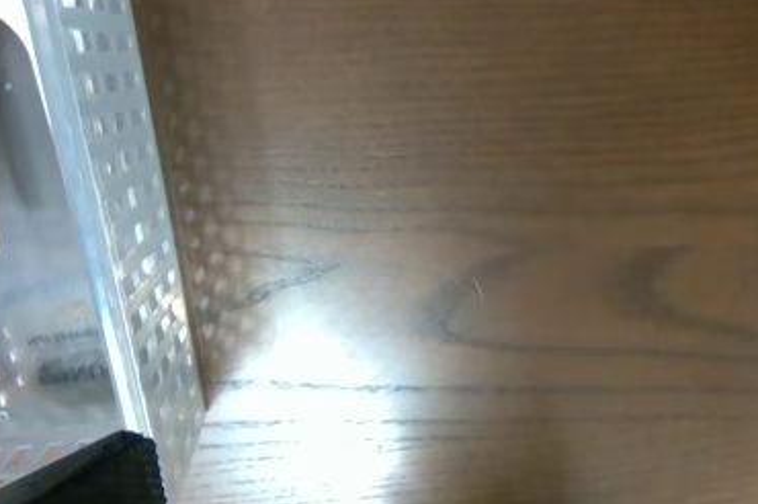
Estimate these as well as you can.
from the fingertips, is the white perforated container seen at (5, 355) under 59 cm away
yes
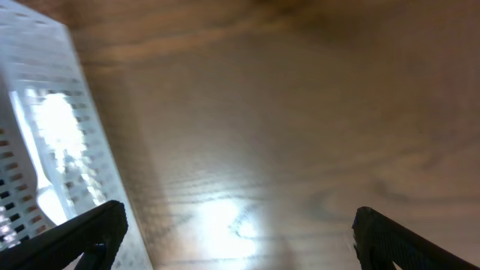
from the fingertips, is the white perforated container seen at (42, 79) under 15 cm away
no
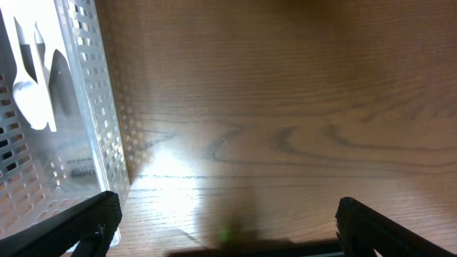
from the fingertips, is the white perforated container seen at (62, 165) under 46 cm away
yes
